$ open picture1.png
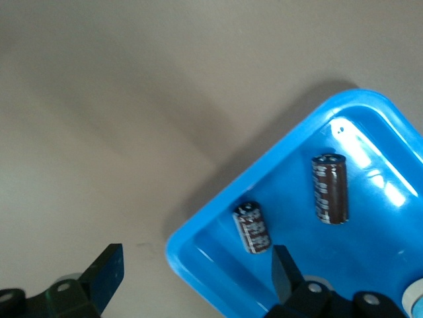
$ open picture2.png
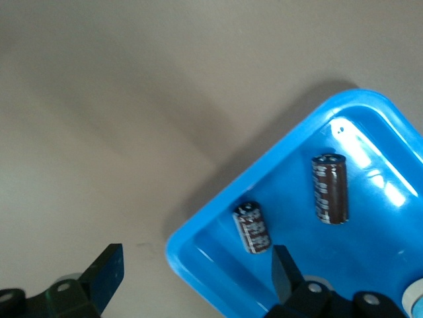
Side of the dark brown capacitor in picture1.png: right.
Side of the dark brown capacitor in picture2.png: right.
